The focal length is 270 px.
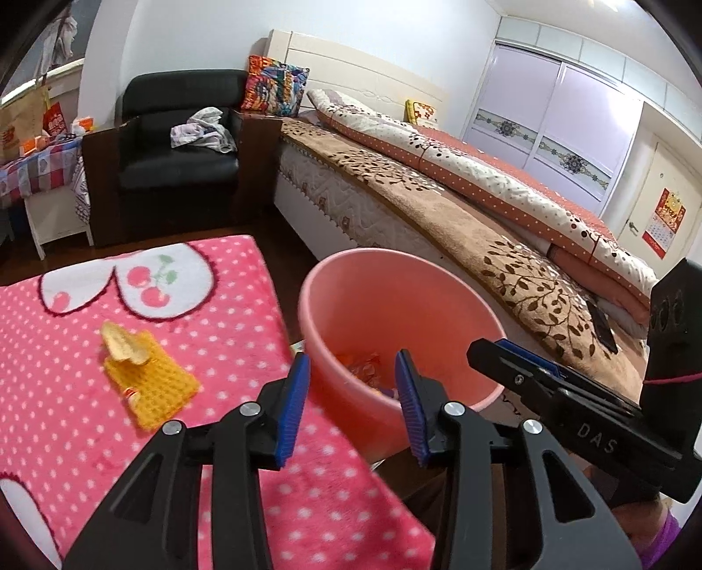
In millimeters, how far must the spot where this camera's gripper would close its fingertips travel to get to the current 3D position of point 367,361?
288

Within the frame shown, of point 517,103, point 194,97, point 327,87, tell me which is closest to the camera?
point 194,97

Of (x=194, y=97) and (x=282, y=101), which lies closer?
(x=194, y=97)

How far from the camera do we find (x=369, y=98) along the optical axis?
5.429 feet

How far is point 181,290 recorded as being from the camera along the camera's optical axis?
234 millimetres

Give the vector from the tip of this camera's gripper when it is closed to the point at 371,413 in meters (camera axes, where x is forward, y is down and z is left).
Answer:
(0.051, 0.056, -0.014)

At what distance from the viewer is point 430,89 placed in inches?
73.82

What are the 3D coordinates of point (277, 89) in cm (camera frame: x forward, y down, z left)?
(117.9, -113.3, 42.3)

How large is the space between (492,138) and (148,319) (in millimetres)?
3177

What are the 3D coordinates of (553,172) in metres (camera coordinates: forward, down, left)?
(1.865, -1.110, -1.927)

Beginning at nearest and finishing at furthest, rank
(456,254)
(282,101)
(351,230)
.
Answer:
(456,254)
(351,230)
(282,101)

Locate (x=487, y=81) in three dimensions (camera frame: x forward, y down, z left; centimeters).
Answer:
(207.0, -233.2, -152.3)

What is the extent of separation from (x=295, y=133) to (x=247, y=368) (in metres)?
1.13

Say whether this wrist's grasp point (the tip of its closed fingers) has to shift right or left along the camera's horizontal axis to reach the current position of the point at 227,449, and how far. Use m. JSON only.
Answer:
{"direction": "left", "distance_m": 0.033}

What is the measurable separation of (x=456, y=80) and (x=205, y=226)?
8.593ft

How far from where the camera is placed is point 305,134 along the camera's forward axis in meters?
1.03

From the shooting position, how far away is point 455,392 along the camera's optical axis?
11.97 inches

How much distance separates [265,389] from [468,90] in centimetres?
321.0

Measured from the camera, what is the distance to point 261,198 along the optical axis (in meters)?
1.18

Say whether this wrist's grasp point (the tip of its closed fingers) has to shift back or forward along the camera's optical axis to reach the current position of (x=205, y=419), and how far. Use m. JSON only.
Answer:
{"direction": "forward", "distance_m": 0.026}

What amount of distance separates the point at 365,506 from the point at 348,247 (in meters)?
0.75

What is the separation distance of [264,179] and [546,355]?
122.6 cm

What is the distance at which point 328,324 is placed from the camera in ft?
1.10

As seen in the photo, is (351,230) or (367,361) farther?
(351,230)

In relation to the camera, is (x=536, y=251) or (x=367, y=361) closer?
(x=367, y=361)

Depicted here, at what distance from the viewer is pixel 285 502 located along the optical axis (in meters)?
0.13

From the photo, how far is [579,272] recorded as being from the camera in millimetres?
503
